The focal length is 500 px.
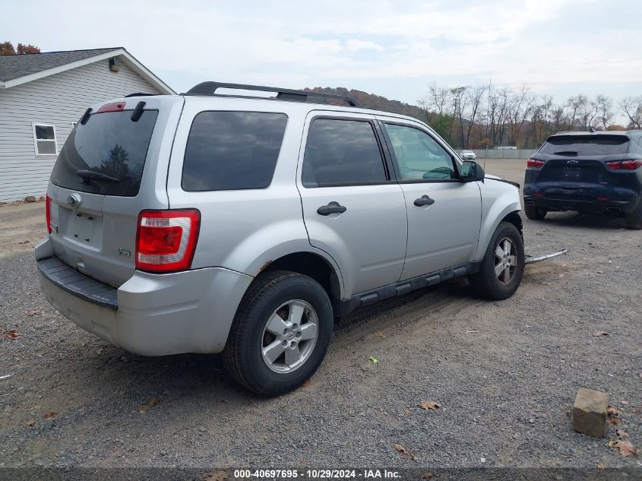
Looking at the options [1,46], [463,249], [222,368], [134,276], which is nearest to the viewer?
[134,276]

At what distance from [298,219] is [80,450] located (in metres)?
1.83

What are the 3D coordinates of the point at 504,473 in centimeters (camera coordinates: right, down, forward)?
(94, 119, 258)

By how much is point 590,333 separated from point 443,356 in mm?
1450

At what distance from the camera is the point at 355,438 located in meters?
2.90

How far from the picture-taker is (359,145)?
3922 mm

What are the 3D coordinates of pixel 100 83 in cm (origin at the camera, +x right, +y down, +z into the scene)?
(-770, -550, 1758)

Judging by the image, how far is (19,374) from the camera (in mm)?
3680

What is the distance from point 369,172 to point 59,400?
2.70 meters

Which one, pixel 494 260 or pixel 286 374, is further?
pixel 494 260

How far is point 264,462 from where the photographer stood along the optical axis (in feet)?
8.83

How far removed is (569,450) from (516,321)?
81.3 inches

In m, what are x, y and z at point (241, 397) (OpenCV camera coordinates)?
(-0.53, 1.05, 3.36)

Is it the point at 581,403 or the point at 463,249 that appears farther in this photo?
the point at 463,249

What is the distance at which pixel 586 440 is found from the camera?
2.83 m

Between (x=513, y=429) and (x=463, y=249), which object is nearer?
(x=513, y=429)

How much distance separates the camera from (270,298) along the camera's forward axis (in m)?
3.11

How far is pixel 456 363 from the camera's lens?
12.6 feet

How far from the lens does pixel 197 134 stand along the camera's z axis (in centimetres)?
298

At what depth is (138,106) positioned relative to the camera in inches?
121

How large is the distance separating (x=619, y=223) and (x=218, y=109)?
31.1 feet

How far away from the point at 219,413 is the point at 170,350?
578mm

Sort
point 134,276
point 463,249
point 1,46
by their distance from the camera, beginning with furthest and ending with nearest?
point 1,46 → point 463,249 → point 134,276
